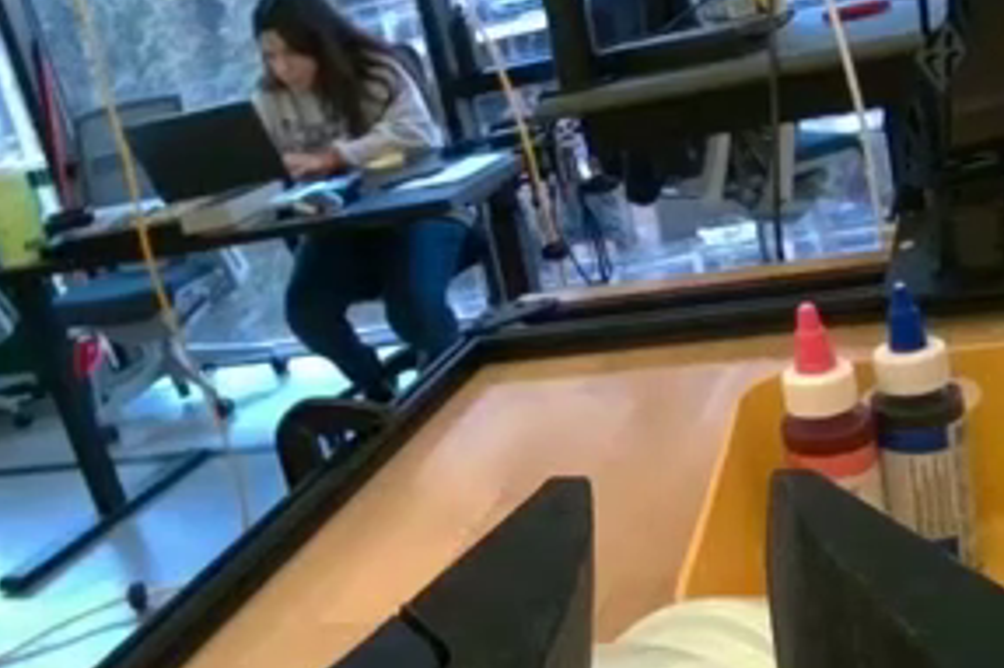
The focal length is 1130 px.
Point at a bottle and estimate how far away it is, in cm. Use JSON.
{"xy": [914, 393], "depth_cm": 44.2}
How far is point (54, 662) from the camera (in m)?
2.350
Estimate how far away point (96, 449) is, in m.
3.051
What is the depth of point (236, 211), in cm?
243.9
